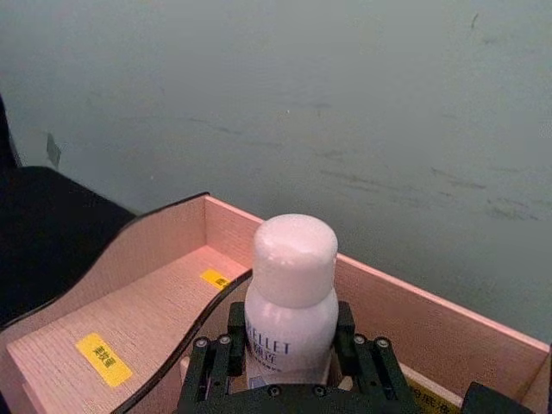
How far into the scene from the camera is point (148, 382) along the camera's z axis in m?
0.185

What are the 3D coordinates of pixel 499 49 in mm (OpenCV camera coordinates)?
(144, -101, 215)

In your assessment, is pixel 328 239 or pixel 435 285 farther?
pixel 435 285

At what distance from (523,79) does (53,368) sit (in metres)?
0.346

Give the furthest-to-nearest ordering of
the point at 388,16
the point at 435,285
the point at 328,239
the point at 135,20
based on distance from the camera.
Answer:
the point at 135,20 → the point at 435,285 → the point at 388,16 → the point at 328,239

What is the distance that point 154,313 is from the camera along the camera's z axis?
25.5cm

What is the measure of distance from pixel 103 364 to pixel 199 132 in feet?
0.905

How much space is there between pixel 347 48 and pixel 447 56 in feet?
0.249

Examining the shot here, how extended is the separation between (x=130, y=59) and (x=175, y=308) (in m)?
0.346

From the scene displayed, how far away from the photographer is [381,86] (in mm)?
266

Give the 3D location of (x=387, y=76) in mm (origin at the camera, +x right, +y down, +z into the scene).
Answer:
(88, -101, 261)

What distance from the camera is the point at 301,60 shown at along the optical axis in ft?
0.982

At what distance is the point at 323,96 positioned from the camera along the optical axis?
299 mm

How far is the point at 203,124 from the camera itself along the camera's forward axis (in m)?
0.403

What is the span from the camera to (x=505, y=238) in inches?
9.92

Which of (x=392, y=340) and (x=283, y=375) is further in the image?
(x=392, y=340)

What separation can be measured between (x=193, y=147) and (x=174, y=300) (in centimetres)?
22.0

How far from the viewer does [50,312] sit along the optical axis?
238 mm

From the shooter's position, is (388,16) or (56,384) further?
(388,16)

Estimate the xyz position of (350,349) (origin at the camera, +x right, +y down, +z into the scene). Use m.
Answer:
(0.031, 0.058, 0.139)

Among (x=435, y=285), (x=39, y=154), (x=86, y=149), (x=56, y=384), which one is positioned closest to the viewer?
(x=56, y=384)

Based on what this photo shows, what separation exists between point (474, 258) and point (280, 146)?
7.89 inches

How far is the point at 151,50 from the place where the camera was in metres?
0.412
